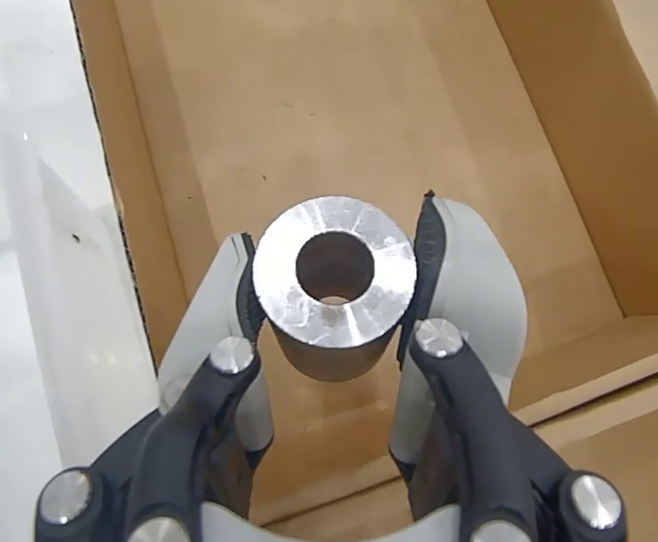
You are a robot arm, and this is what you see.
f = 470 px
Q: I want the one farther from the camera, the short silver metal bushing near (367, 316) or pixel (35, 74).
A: The farther one is pixel (35, 74).
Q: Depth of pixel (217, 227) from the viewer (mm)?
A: Maybe 221 mm.
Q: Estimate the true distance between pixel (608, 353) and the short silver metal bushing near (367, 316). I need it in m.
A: It comes to 0.128 m.
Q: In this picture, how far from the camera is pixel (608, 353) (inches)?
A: 7.0 in from the camera.
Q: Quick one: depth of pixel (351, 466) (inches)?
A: Roughly 6.0 in from the viewpoint.
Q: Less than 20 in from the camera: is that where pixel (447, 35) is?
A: Yes
